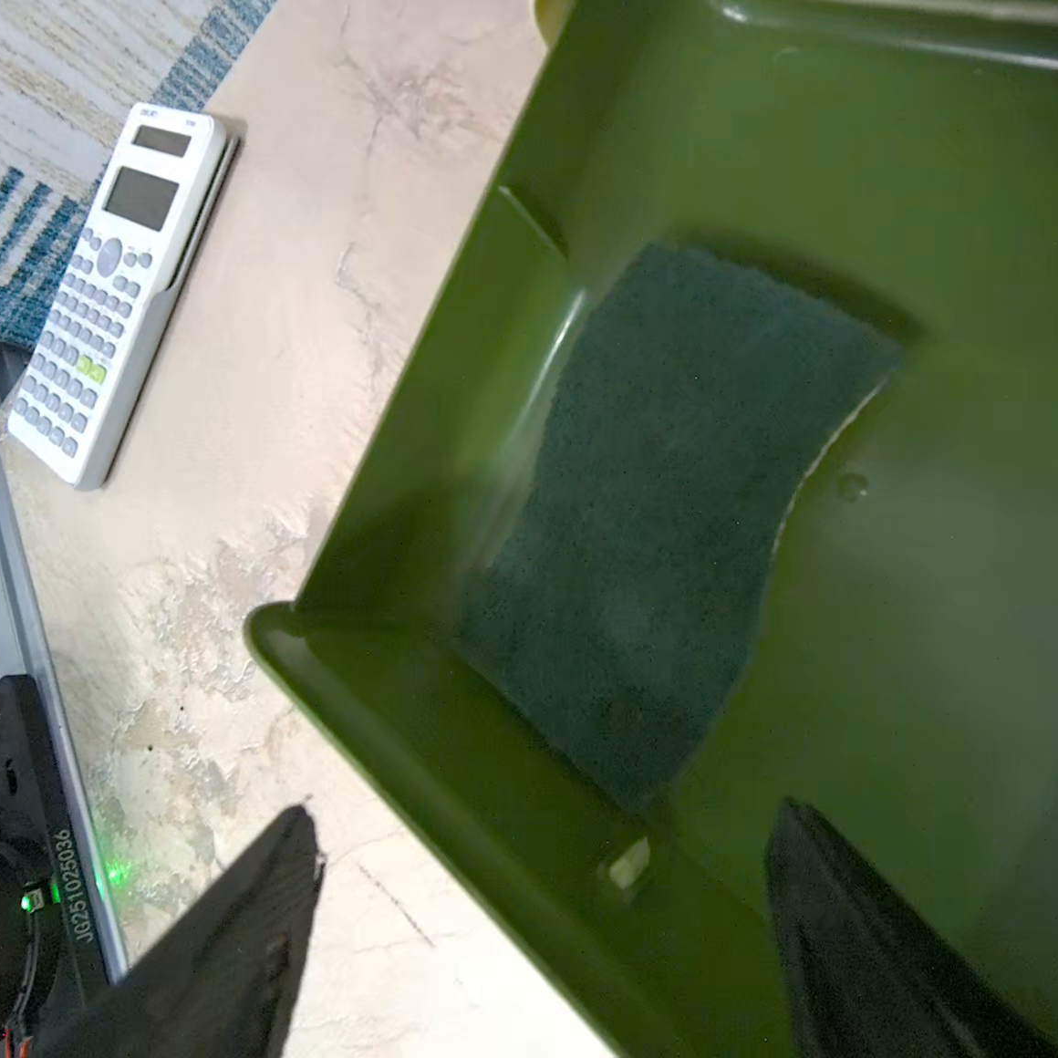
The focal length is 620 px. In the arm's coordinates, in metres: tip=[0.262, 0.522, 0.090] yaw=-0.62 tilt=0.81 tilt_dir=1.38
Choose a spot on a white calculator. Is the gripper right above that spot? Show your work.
White calculator: at (120, 295)
Going straight down, the gripper lands at: (648, 792)
Gap right in the picture ≈ -0.243 m
Gap up in the picture ≈ 0.185 m
Picture right, in the arm's axes = (cos(yaw), sin(yaw)) = (cos(-0.62), sin(-0.62)) = (0.814, -0.581)
Picture up, in the arm's axes = (-sin(yaw), cos(yaw)) = (0.581, 0.814)
Move = gap right × picture right + gap up × picture up = -0.243 × (0.814, -0.581) + 0.185 × (0.581, 0.814) = (-0.090, 0.292) m
Goal = tip + move = (0.262, 0.522) + (-0.090, 0.292) = (0.172, 0.814) m
Length of the move = √((-0.090)² + 0.292²) = 0.306 m
Lined up (within 0.02 m)? 0.306 ≥ 0.02, so no
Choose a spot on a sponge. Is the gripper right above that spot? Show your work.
Sponge: at (666, 523)
Going straight down, the gripper lands at: (648, 792)
Gap right in the picture ≈ 0.008 m
Gap up in the picture ≈ 0.061 m
Picture right, in the arm's axes = (cos(yaw), sin(yaw)) = (cos(-0.62), sin(-0.62)) = (0.814, -0.581)
Picture up, in the arm's axes = (-sin(yaw), cos(yaw)) = (0.581, 0.814)
Move = gap right × picture right + gap up × picture up = 0.008 × (0.814, -0.581) + 0.061 × (0.581, 0.814) = (0.042, 0.045) m
Goal = tip + move = (0.262, 0.522) + (0.042, 0.045) = (0.304, 0.567) m
Length of the move = √(0.042² + 0.045²) = 0.062 m
Lined up (within 0.02 m)? 0.062 ≥ 0.02, so no
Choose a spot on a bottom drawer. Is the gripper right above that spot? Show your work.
Bottom drawer: at (438, 381)
Going straight down, the gripper lands at: (648, 792)
Gap right in the picture ≈ -0.048 m
Gap up in the picture ≈ 0.098 m
Picture right, in the arm's axes = (cos(yaw), sin(yaw)) = (cos(-0.62), sin(-0.62)) = (0.814, -0.581)
Picture up, in the arm's axes = (-sin(yaw), cos(yaw)) = (0.581, 0.814)
Move = gap right × picture right + gap up × picture up = -0.048 × (0.814, -0.581) + 0.098 × (0.581, 0.814) = (0.018, 0.108) m
Goal = tip + move = (0.262, 0.522) + (0.018, 0.108) = (0.280, 0.630) m
Length of the move = √(0.018² + 0.108²) = 0.109 m
Lined up (within 0.02 m)? 0.109 ≥ 0.02, so no
